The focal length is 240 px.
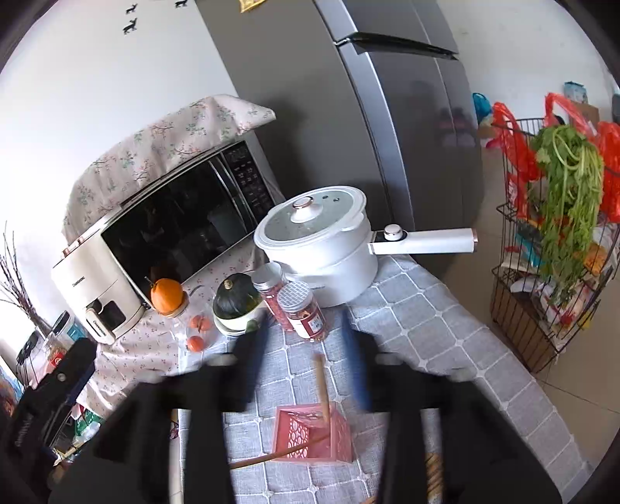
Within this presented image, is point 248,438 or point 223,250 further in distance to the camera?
point 223,250

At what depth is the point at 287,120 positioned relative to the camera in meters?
0.655

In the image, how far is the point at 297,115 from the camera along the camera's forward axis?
0.609 m

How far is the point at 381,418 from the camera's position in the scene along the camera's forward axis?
27.3 centimetres

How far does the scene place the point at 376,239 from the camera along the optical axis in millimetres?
435

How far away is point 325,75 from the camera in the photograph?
444 mm

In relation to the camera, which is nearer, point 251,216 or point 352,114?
point 352,114

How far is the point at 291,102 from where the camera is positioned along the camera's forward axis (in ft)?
1.931

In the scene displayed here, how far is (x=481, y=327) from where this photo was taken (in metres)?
0.306

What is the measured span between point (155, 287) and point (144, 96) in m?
0.705

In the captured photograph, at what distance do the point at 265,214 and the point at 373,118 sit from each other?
0.378 m

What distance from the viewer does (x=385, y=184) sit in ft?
1.791

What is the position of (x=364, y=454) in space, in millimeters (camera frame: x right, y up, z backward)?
(81, -270, -235)

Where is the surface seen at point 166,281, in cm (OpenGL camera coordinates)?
(-30.0, -5.4, -44.9)

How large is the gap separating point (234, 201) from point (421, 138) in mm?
506

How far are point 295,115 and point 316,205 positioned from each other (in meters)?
0.358

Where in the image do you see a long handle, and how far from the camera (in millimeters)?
(426, 239), 386 millimeters

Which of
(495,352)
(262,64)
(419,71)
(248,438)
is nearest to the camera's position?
(495,352)
